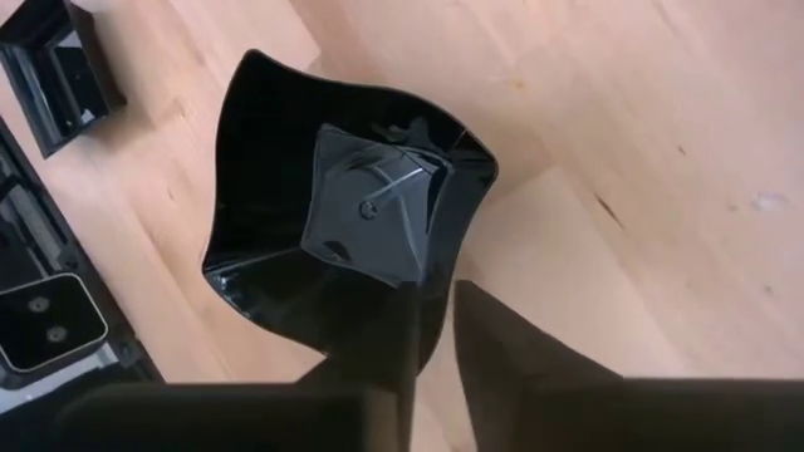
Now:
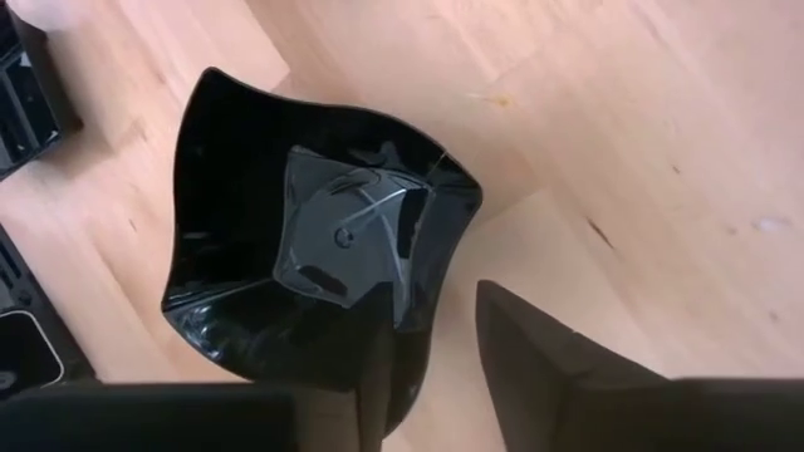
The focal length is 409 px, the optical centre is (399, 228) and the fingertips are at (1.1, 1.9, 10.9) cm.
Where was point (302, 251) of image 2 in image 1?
[327, 222]
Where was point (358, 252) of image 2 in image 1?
[381, 224]
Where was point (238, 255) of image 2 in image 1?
[273, 223]
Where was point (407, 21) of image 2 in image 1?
[431, 8]
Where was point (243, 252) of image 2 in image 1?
[275, 222]
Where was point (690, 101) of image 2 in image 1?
[698, 85]
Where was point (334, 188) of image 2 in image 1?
[352, 163]
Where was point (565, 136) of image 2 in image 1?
[578, 117]
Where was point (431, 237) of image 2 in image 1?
[448, 212]
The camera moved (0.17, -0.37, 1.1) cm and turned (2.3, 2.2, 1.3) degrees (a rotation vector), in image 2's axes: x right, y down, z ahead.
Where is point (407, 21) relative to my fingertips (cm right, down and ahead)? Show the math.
Match in image 1: (431, 8)
Lens distortion: small
Corrected for the turn = (431, 8) rotated by (-2.3, -2.2, -1.3) degrees = (410, 29)
Parallax in y = 29 − 21 = 8 px, too small to triangulate
Depth by eye ≈ 12.4 cm
Right of the camera = (x − centre x) × depth ÷ focal length = (407 − 399) × 12.4 ÷ 409 = 0.2 cm
Down from the camera = (y − centre y) × depth ÷ focal length = (21 − 228) × 12.4 ÷ 409 = -6.3 cm
Offset = (right, down, depth) − fingertips = (0.2, -6.3, 12.4) − (1.1, 1.9, 10.9) = (-0.9, -8.2, 1.5) cm
Would closing now pinch that exact spot? no
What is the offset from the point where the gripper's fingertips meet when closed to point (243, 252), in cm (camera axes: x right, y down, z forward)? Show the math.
Match in image 1: (275, 222)
Lens distortion: small, but the point shifts too little to triangulate reliably
Depth by eye ≈ 13.8 cm
Right of the camera = (x − centre x) × depth ÷ focal length = (243 − 399) × 13.8 ÷ 409 = -5.3 cm
Down from the camera = (y − centre y) × depth ÷ focal length = (252 − 228) × 13.8 ÷ 409 = 0.8 cm
Offset = (right, down, depth) − fingertips = (-5.3, 0.8, 13.8) − (1.1, 1.9, 10.9) = (-6.4, -1.1, 2.9) cm
Would closing now pinch that exact spot? no
